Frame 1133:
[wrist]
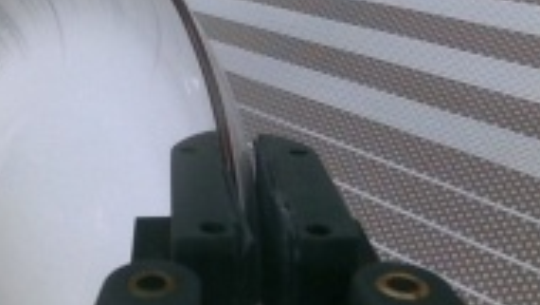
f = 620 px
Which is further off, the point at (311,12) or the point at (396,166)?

point at (311,12)

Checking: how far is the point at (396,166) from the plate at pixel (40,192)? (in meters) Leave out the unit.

0.111

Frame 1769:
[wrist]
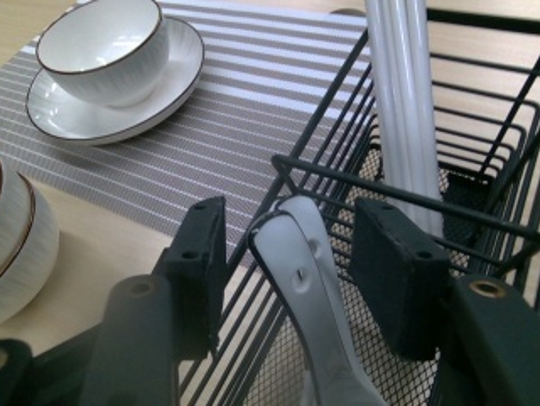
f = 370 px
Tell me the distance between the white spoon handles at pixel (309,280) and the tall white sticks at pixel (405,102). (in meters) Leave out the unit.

0.100

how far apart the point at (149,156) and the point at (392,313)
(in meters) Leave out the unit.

0.287

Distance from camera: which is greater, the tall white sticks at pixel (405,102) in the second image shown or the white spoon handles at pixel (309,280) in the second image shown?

tall white sticks

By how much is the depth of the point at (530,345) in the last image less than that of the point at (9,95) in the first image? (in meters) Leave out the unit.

0.128

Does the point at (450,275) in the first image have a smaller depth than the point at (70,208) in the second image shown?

yes

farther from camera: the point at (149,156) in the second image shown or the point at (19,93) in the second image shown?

point at (19,93) in the second image shown

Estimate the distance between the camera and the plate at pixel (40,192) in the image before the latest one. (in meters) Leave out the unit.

0.178

